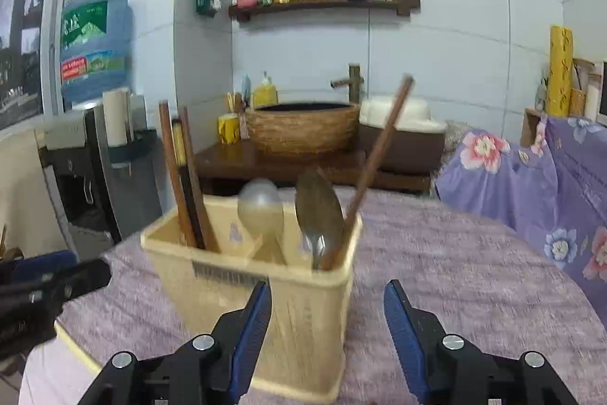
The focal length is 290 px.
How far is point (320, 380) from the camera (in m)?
0.199
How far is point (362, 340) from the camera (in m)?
0.279
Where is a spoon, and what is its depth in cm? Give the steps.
Position in the image: (317, 204)
Edge pixels: (306, 170), (330, 252)
Apparent size = √((330 - 306)² + (252 - 170)²) = 85 px
Physical size ≈ 5.5 cm
Distance from the camera = focal length · physical size / apparent size = 290 · 5.5 / 85 = 18.8 cm
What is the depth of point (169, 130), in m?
0.197
